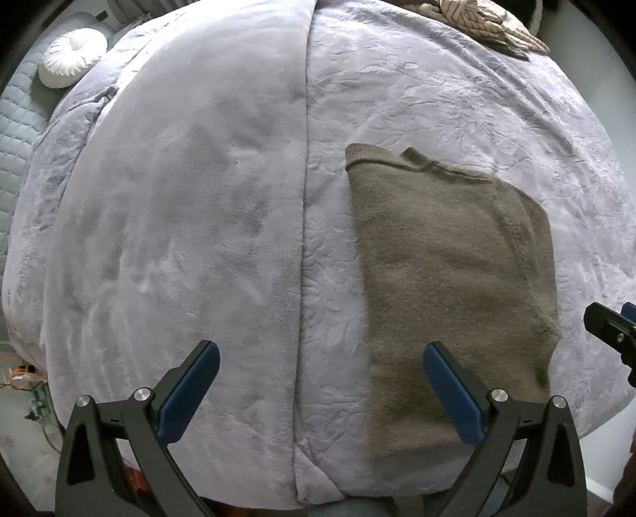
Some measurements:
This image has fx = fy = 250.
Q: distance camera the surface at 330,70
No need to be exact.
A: 282 mm.
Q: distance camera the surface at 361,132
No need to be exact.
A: 260 mm.
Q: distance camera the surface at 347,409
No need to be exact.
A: 218 mm.
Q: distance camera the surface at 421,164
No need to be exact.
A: 241 mm.
